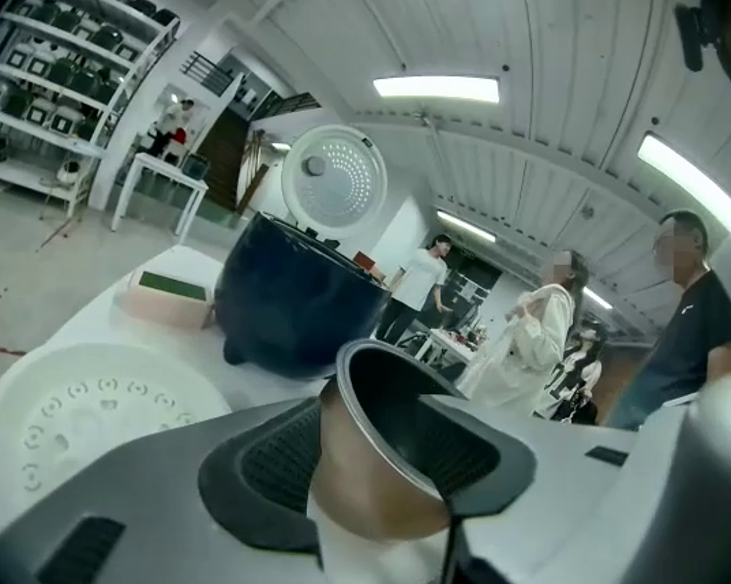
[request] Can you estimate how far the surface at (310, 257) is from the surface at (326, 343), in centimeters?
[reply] 11.6 cm
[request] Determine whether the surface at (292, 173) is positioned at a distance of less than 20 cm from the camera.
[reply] no
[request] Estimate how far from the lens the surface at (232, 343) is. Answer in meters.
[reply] 0.257 m
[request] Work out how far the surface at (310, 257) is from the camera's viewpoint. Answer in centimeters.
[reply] 23.4 cm
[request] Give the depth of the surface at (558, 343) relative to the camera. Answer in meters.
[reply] 0.553 m
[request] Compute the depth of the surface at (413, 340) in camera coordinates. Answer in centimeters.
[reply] 319.2 cm
